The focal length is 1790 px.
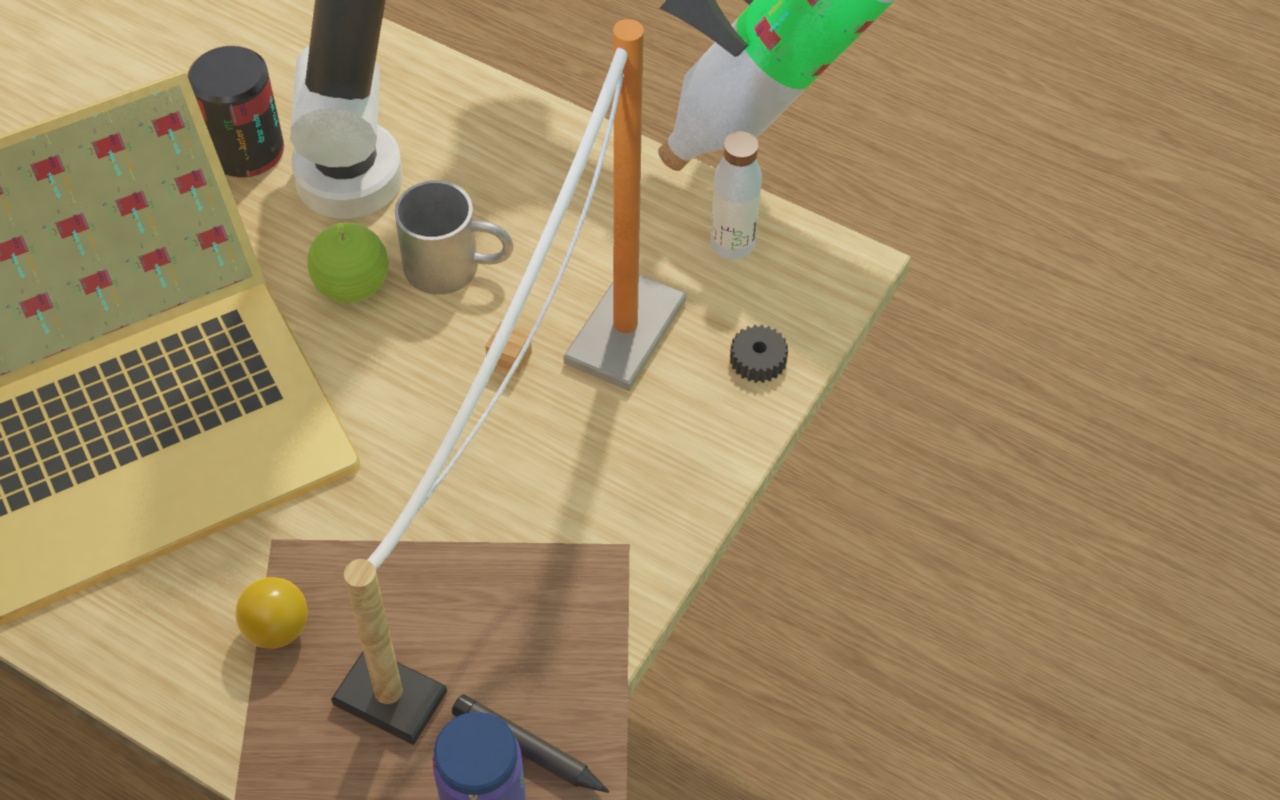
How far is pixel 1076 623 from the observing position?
2147 millimetres

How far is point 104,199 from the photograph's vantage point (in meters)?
1.557

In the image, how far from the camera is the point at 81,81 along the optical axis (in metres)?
1.793

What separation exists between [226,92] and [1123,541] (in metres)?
1.223

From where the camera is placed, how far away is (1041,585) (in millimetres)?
2176

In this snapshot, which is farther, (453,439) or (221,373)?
(221,373)

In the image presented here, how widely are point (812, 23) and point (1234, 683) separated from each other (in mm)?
1036

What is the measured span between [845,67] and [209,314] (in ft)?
4.354

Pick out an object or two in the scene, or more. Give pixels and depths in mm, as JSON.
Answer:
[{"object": "bottle", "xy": [762, 70], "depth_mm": 1562}, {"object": "mug", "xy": [448, 252], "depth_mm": 1601}]

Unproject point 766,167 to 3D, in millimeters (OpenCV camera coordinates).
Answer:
(181, -332, 2552)

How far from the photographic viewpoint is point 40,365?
5.173 feet

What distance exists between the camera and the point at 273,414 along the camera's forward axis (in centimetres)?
155.6

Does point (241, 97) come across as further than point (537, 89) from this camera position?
No

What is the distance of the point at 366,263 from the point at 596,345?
218mm

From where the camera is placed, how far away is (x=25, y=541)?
4.860 ft

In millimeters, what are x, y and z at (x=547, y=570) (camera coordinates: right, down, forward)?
(-77, 142, 1485)

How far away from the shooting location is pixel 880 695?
2.091 m

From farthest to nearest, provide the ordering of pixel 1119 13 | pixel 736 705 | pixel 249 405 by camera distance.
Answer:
pixel 1119 13 → pixel 736 705 → pixel 249 405
